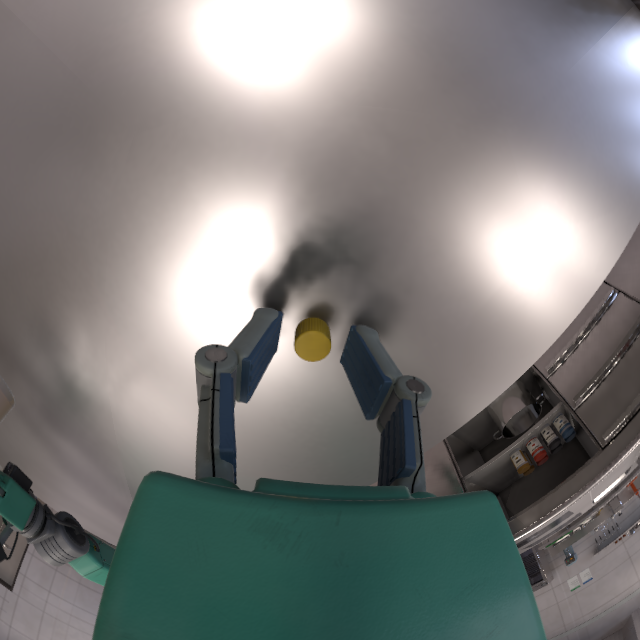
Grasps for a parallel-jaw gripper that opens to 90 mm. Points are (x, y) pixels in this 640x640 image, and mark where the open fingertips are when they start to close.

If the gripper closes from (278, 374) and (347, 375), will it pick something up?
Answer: No

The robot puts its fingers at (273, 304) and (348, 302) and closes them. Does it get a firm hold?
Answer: No

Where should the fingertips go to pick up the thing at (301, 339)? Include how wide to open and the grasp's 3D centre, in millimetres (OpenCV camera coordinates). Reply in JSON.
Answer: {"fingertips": [[274, 335], [350, 334]], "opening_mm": 39, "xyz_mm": [-4, 7, 138]}

